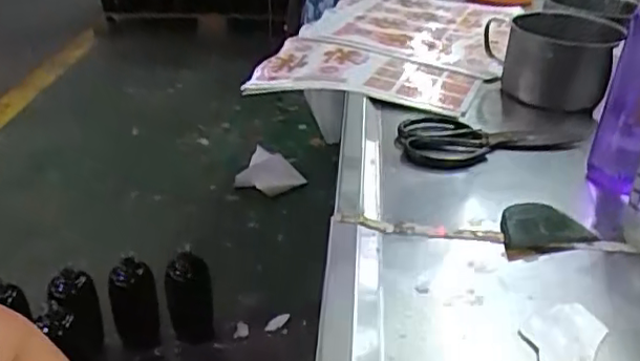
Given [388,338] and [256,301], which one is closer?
[388,338]

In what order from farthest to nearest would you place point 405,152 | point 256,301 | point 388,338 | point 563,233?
point 256,301 → point 405,152 → point 563,233 → point 388,338

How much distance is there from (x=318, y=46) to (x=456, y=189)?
30.3cm

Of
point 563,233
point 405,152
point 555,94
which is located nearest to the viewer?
point 563,233

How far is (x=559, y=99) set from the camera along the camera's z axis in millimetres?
791

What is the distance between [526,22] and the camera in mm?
788

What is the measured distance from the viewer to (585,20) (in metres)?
0.835

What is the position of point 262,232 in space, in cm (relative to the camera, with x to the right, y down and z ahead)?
(-13.3, 12.1, 150.5)

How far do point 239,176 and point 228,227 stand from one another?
0.774ft

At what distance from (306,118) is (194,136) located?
0.354 m

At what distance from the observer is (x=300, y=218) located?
146.9 cm

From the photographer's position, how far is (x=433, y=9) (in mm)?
958

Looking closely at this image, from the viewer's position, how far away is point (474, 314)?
1.553ft

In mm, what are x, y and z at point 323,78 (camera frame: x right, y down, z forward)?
(4, -125, 792)

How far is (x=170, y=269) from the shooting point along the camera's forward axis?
1151mm

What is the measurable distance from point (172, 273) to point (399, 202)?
0.568 metres

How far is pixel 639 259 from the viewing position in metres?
0.536

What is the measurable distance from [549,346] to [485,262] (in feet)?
0.317

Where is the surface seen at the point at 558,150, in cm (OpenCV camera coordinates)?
(24.6, -3.1, 67.3)

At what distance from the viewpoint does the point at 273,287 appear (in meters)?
1.433

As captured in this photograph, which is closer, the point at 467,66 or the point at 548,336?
the point at 548,336

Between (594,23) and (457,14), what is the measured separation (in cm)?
20.1

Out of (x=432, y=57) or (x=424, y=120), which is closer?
(x=424, y=120)
